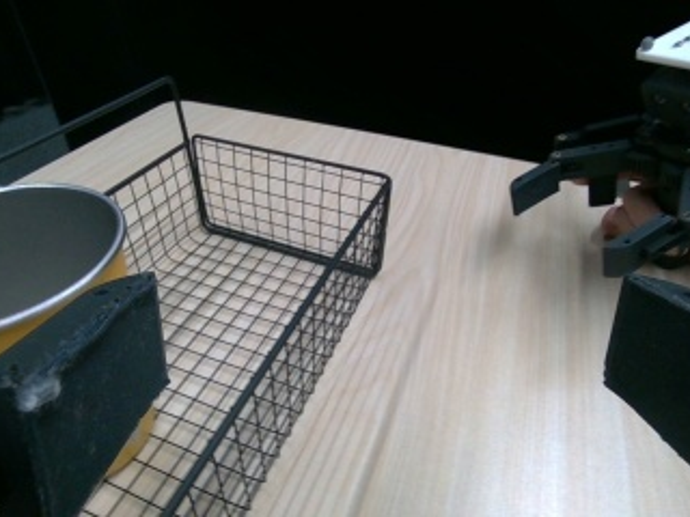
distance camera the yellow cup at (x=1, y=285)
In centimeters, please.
20 cm
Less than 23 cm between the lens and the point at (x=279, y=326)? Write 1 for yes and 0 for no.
0
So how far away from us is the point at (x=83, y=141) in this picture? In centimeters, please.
142 cm
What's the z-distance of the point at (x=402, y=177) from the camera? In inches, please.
18 in
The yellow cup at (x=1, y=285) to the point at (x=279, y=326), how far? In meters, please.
0.14 m
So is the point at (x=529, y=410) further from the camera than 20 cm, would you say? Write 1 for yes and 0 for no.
1
